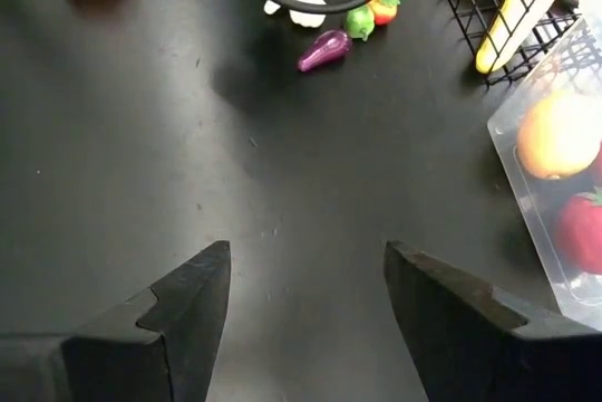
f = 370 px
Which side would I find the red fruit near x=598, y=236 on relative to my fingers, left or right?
right
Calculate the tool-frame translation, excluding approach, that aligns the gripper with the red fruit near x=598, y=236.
20.7 centimeters to the right; 5.6 centimeters down
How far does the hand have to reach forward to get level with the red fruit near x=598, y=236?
12.8 centimeters
